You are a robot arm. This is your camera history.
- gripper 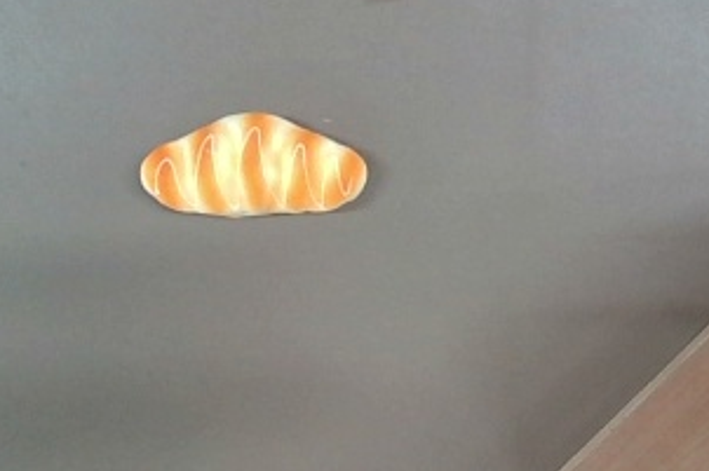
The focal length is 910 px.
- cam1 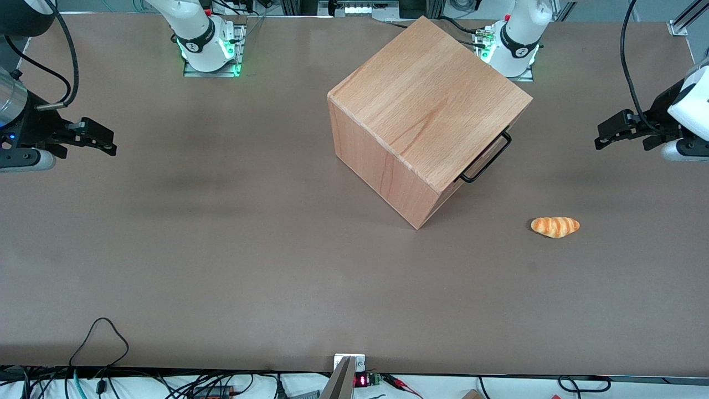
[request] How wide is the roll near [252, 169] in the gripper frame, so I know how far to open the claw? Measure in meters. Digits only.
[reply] 0.062
